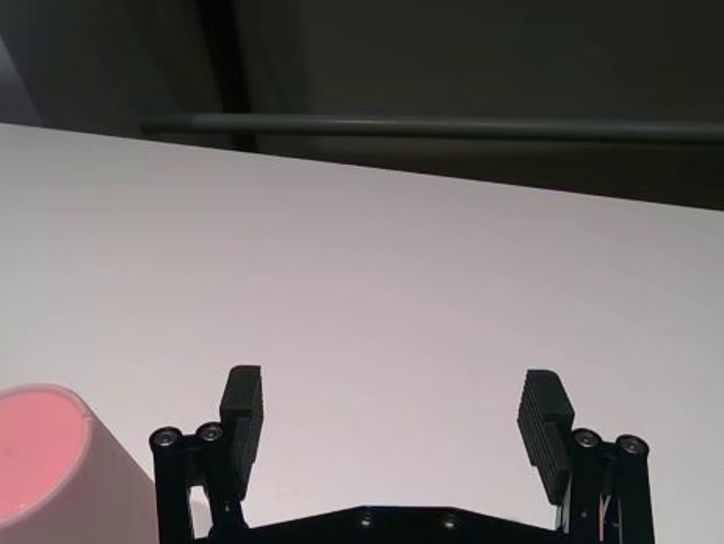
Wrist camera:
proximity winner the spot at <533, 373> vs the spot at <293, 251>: the spot at <533, 373>
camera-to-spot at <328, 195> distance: 41.9 centimetres
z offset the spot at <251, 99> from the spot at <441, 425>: 71.6 centimetres
